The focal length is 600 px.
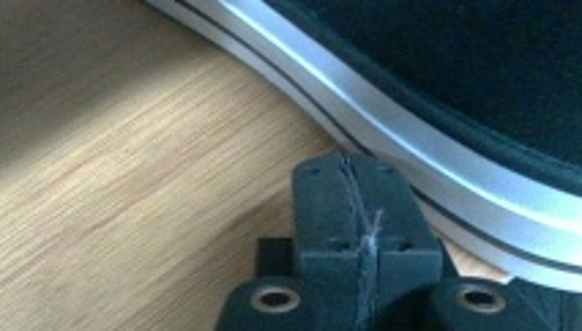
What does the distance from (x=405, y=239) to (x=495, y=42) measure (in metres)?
0.05

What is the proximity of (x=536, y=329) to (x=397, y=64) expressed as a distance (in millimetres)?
63

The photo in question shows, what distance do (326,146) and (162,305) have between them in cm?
4.9

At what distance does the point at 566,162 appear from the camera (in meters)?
0.10

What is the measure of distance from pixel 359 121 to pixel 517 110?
3.2 centimetres

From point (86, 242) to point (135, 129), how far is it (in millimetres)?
29

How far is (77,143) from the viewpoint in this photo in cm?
13.9

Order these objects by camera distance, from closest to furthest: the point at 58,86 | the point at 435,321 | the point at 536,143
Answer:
the point at 435,321 → the point at 536,143 → the point at 58,86

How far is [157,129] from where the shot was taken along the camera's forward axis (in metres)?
0.14

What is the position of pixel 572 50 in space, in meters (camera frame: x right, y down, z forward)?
(0.053, -0.022, 0.113)

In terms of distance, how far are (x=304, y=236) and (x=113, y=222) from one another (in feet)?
0.20

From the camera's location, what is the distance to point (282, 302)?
73mm

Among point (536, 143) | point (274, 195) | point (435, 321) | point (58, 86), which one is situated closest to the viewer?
point (435, 321)

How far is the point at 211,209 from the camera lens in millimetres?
127

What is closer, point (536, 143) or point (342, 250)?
point (342, 250)

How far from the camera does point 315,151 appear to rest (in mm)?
133

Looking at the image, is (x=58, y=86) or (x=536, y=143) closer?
(x=536, y=143)

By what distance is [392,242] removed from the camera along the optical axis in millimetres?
79

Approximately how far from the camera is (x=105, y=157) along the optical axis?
5.37 inches

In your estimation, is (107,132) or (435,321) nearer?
(435,321)

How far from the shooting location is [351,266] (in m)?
0.08

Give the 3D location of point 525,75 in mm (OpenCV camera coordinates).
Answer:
(44, -17, 112)

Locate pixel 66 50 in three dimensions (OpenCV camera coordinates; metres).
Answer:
(-0.058, -0.030, 0.154)
